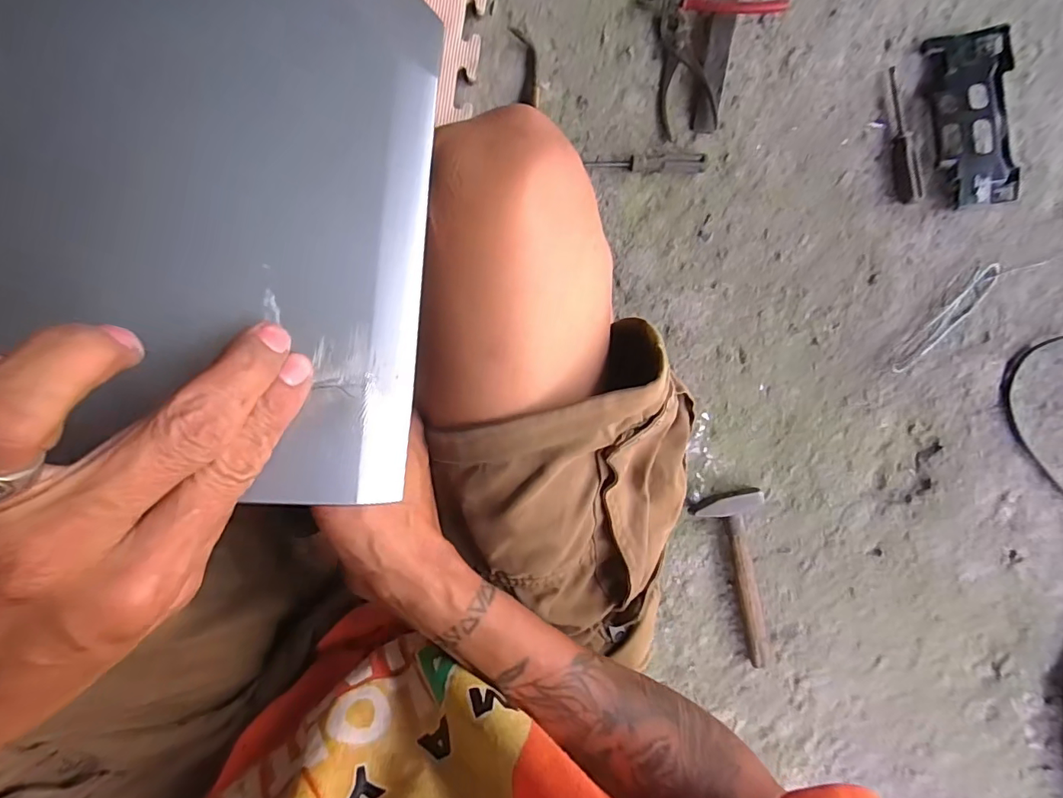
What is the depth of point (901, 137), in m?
0.60
